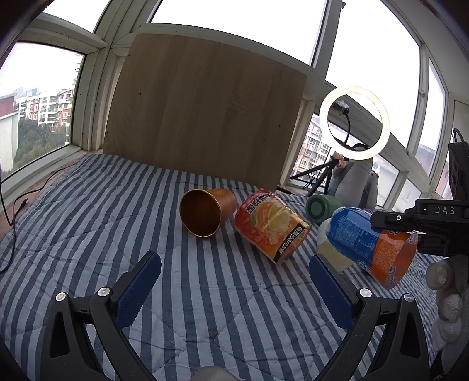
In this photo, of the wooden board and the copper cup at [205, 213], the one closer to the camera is the copper cup.
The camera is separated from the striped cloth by 182 millimetres.
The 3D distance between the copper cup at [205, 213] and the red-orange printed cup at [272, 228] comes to 121 millimetres.
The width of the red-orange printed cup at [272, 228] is 101 millimetres.
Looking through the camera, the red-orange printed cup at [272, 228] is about 235 millimetres away.
